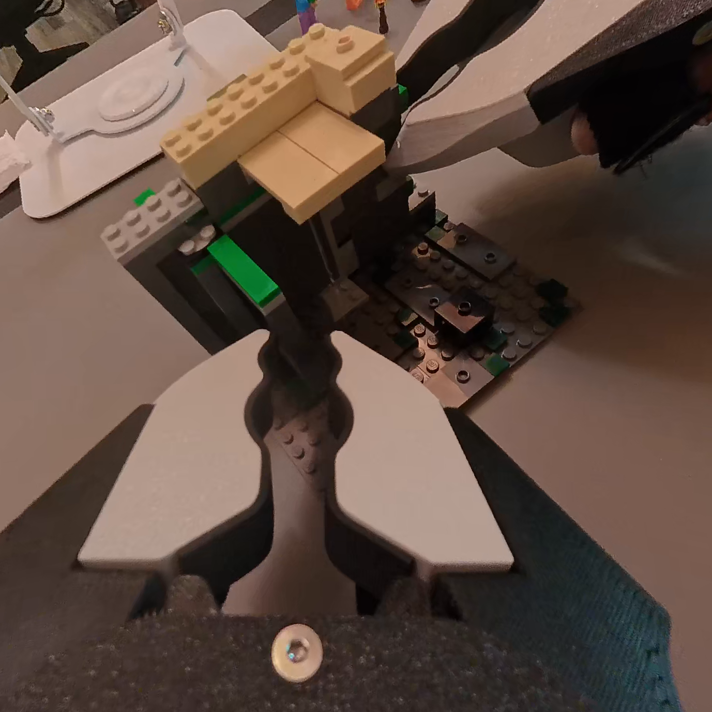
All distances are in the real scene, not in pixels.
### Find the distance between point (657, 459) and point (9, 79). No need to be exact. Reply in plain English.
My estimate is 333 centimeters.

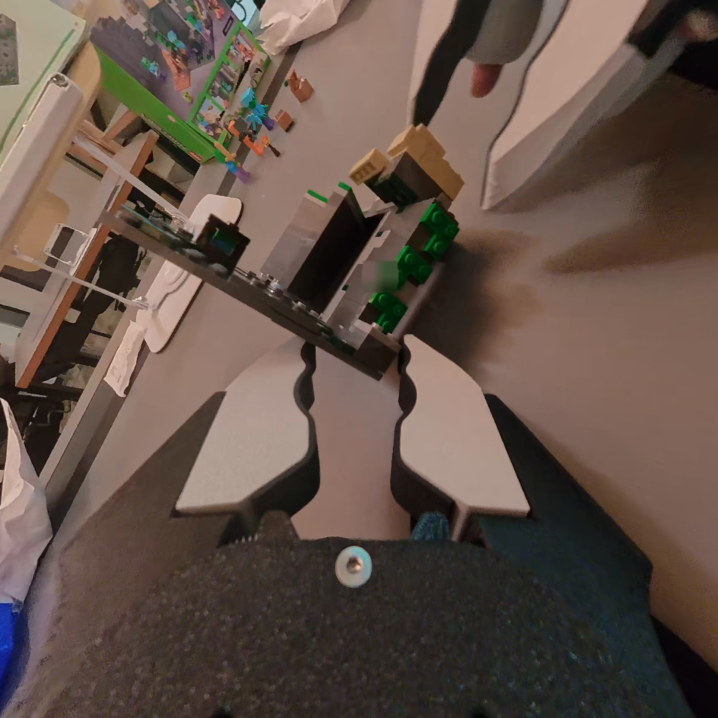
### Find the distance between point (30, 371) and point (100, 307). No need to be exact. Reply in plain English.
My estimate is 40 centimeters.

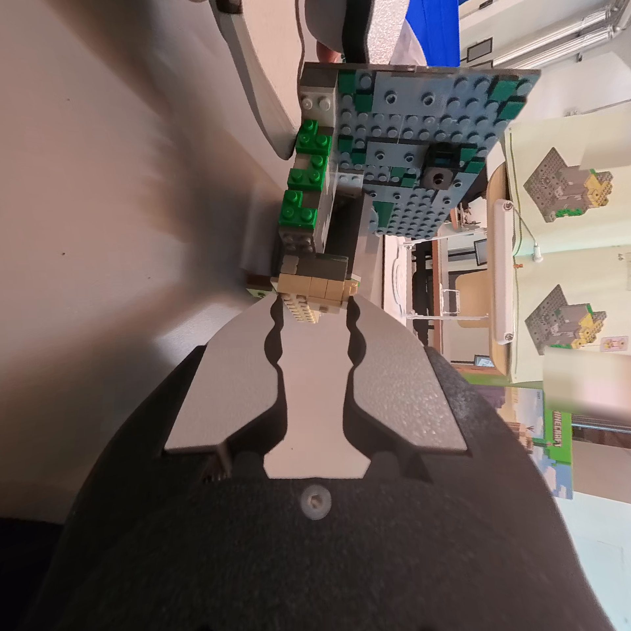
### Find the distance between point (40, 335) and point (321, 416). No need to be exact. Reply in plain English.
My estimate is 20 centimeters.

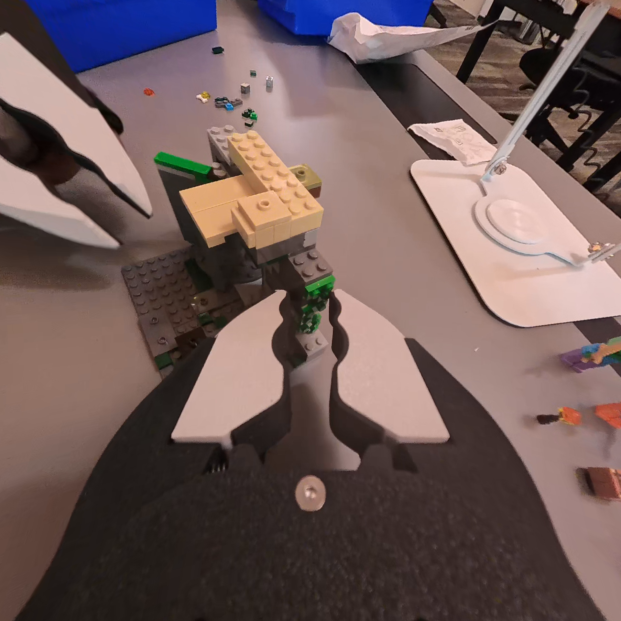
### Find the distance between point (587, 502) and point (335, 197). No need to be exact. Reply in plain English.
My estimate is 29 centimeters.

